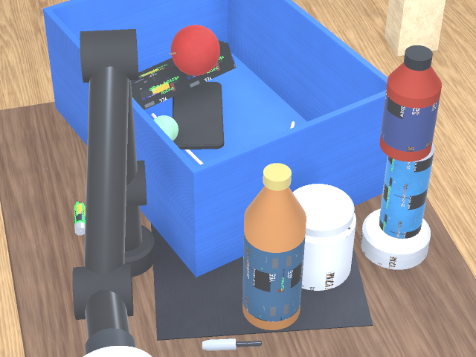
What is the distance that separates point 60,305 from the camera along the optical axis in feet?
4.22

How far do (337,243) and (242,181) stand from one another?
0.13 meters

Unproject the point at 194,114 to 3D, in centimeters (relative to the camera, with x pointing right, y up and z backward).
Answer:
(-6.2, 9.2, -154.0)

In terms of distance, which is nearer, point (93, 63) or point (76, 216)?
point (93, 63)

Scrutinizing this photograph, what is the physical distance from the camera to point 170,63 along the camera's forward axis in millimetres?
1551

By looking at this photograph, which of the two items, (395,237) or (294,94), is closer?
(395,237)

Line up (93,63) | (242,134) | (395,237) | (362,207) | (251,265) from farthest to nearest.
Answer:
(242,134) → (362,207) → (395,237) → (251,265) → (93,63)

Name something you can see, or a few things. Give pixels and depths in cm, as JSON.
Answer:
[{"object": "battery", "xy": [79, 218], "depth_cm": 138.0}, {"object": "jar", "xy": [326, 236], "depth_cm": 124.4}]

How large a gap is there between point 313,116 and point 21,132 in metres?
0.42

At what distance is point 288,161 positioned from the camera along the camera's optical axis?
1.29 metres

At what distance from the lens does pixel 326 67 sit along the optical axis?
1.45m

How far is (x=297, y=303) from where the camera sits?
125.2cm

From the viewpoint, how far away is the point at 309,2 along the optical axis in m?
3.31

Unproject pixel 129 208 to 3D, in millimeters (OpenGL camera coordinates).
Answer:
(-127, -35, -1262)

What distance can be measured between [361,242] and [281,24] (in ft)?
1.15

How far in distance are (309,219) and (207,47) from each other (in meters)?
0.34

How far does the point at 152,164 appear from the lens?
1.31m

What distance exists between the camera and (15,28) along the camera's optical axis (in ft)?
10.47
